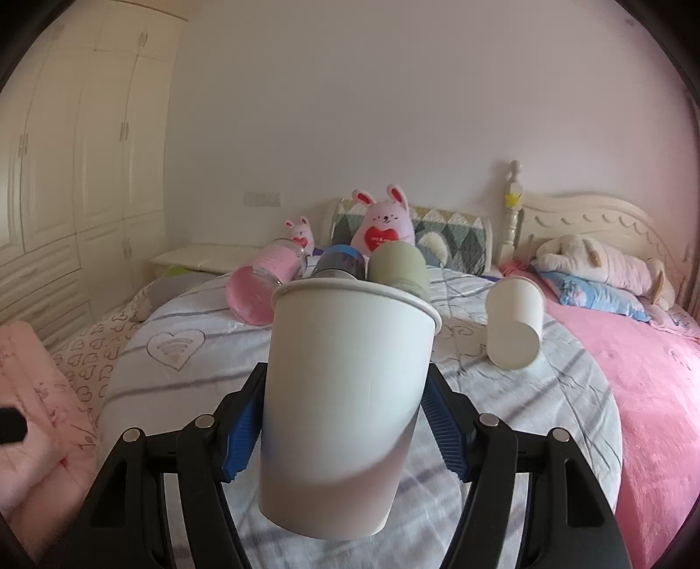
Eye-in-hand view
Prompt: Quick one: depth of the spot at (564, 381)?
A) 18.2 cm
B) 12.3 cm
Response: A)

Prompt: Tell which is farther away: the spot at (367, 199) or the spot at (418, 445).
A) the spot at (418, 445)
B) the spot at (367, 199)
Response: B)

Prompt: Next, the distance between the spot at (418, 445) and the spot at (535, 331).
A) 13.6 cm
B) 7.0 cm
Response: A)

